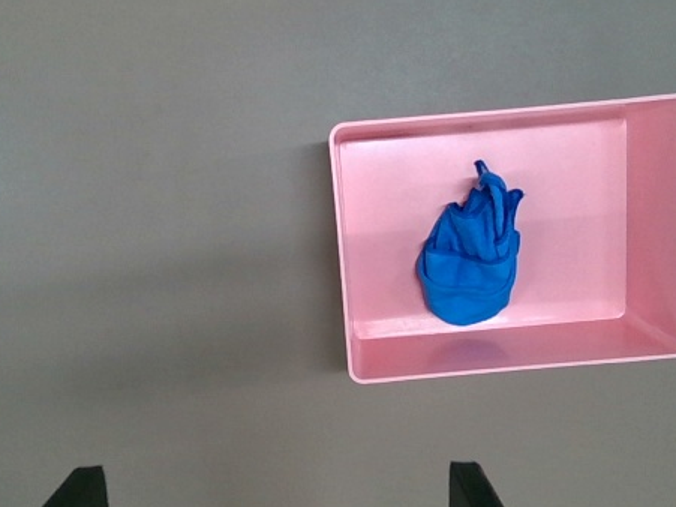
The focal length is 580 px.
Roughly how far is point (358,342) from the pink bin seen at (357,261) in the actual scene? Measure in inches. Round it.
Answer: 3
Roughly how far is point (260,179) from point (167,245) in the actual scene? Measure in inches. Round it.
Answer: 5
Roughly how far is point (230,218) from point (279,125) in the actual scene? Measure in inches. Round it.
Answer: 4
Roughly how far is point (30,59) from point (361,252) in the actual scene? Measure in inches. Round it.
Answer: 16
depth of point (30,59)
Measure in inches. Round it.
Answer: 23
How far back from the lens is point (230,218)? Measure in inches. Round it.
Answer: 24
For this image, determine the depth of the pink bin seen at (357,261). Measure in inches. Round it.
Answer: 25
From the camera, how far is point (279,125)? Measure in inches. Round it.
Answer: 24
